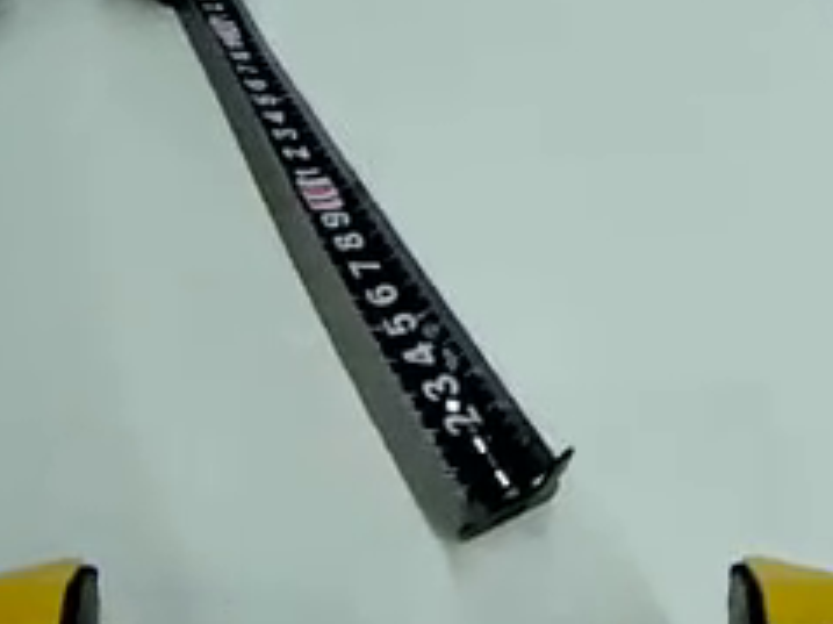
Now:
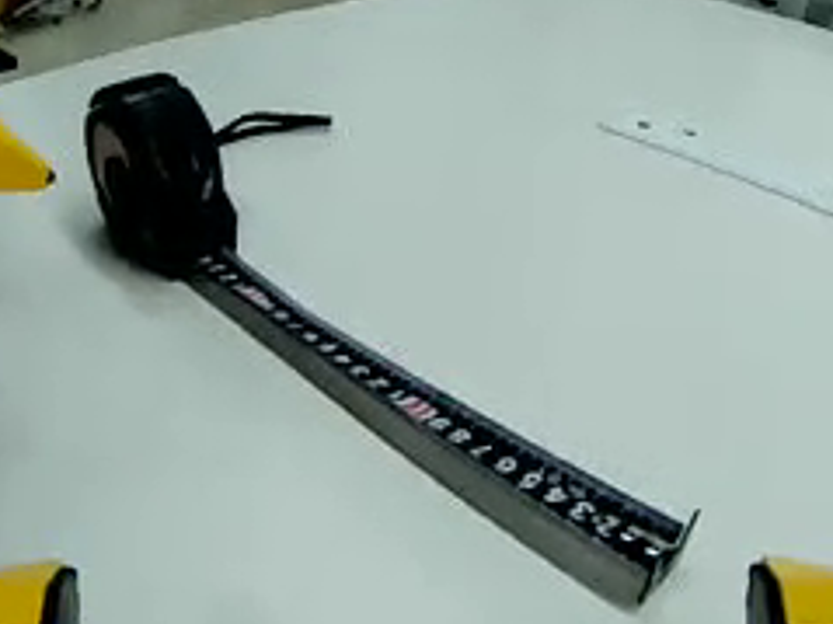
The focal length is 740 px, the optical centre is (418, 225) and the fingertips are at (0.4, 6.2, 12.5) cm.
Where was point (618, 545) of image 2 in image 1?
[458, 453]
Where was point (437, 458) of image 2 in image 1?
[314, 266]
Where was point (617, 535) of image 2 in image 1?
[467, 437]
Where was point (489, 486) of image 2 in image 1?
[351, 321]
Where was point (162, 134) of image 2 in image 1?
out of view
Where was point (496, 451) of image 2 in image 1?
[381, 273]
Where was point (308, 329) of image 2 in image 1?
[261, 75]
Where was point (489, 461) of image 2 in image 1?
[364, 285]
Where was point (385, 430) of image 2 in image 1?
[279, 214]
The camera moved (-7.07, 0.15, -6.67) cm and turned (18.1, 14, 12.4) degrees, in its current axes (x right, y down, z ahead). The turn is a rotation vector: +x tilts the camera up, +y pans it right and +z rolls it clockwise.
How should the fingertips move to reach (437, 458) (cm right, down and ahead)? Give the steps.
Match in image 1: (314, 266)
Lens distortion: small
Corrected for the turn = (314, 266) rotated by (-18.1, -14, -12.4) degrees = (144, 572)
Parallax in x = 144 - 437 = -293 px
Pixels from centre = 144 - 418 = -274 px
Depth = (focal length * move right - pixels from centre * move ahead) / parallax = (740 * (-7.07) - (-274) * (-6.67)) / (-293) = (-5231.8 - 1827.58) / (-293) = -7059.38 / (-293) = 24.1 cm
Right of the camera ≈ 0.6 cm
Down from the camera ≈ 7.9 cm
Offset = (right, down, depth) - fingertips = (0.6, 7.9, 24.1) - (0.4, 6.2, 12.5) = (0.2, 1.7, 11.6) cm
Is that point where the fingertips would close? no
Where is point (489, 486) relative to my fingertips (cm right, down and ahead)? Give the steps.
Match in image 1: (351, 321)
Lens distortion: small
Corrected for the turn = (351, 321) rotated by (-18.1, -14, -12.4) degrees = (198, 626)
Parallax in x = 198 - 489 = -291 px
Pixels from centre = 198 - 418 = -220 px
Depth = (focal length * move right - pixels from centre * move ahead) / parallax = (740 * (-7.07) - (-220) * (-6.67)) / (-291) = (-5231.8 - 1467.4) / (-291) = -6699.2 / (-291) = 23.0 cm
Right of the camera ≈ 2.3 cm
Down from the camera ≈ 8.5 cm
Offset = (right, down, depth) - fingertips = (2.3, 8.5, 23.0) - (0.4, 6.2, 12.5) = (1.9, 2.3, 10.5) cm
Is that point where the fingertips would close? no
